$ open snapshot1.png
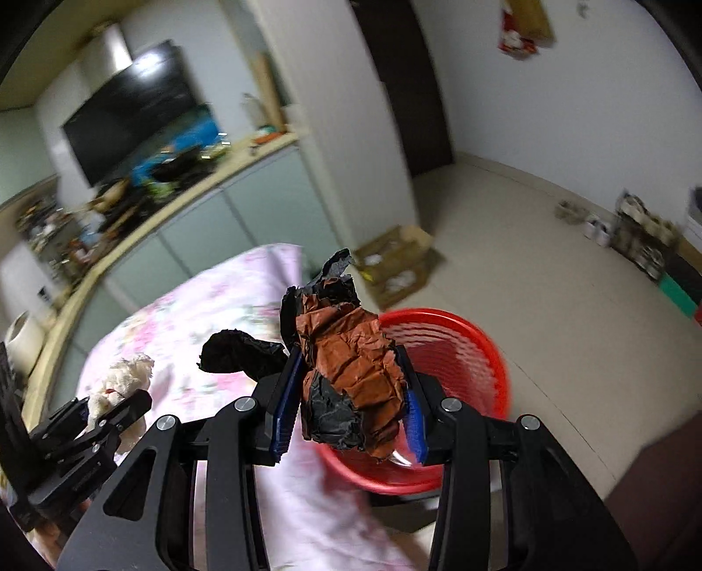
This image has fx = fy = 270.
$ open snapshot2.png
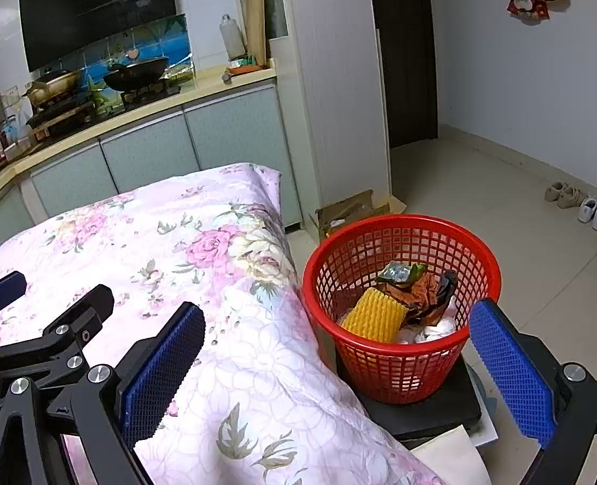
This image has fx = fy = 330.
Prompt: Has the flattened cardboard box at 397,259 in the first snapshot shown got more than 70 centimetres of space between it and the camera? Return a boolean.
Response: true

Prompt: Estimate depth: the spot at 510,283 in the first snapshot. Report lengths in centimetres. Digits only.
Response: 104.9

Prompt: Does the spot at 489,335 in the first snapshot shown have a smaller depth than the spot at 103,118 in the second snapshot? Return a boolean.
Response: true

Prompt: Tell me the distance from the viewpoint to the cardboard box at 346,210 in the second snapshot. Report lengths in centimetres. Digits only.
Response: 127.0

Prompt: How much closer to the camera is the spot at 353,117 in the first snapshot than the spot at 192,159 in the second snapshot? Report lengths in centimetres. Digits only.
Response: 42.4

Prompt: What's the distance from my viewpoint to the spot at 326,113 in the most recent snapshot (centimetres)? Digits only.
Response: 106.0

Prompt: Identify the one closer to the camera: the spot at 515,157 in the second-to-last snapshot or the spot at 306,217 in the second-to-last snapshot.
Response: spot at 306,217 in the second-to-last snapshot

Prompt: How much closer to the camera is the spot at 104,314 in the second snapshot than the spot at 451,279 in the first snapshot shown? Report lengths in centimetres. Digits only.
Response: 103.3

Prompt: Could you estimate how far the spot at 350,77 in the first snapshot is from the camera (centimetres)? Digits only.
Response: 72.3

